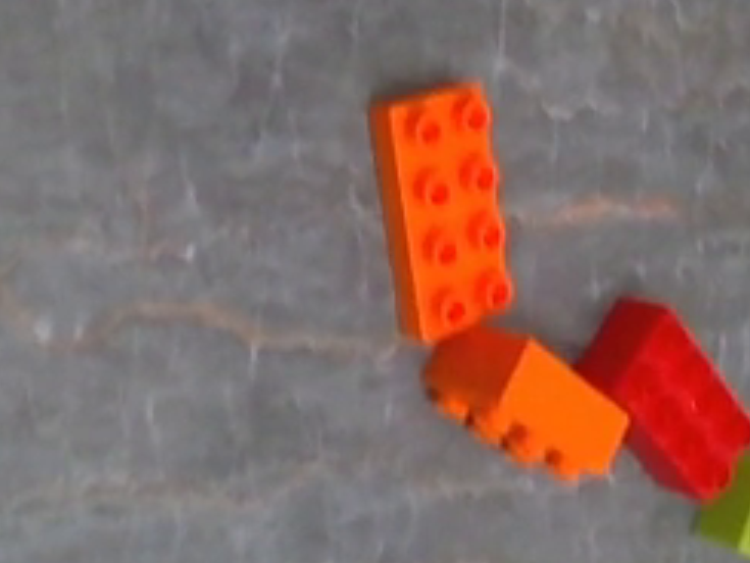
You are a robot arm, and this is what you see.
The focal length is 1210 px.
Q: which way does the orange brick seen at <430, 139> need to move to get to the red lego seen at <690, 439>? left or right?
A: Right.
Q: With the red lego seen at <690, 439> as the reference, is the orange brick seen at <430, 139> down or up on screen?
A: Up.
